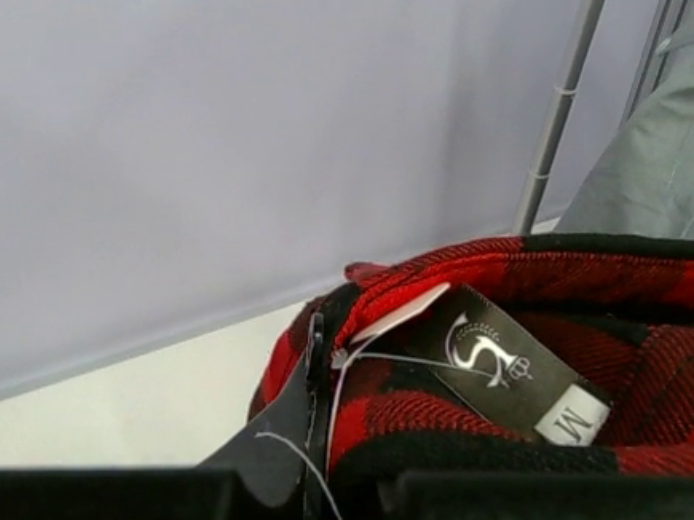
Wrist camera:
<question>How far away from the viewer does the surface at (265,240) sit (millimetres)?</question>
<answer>822 millimetres</answer>
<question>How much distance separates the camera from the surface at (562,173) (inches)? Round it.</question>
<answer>39 inches</answer>
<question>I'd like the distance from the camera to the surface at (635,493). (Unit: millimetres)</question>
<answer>33 millimetres</answer>
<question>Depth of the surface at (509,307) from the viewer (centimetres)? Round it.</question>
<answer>12 centimetres</answer>
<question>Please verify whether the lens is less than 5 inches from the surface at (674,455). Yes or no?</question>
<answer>yes</answer>
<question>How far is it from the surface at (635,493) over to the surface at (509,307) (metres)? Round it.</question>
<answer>0.09 metres</answer>
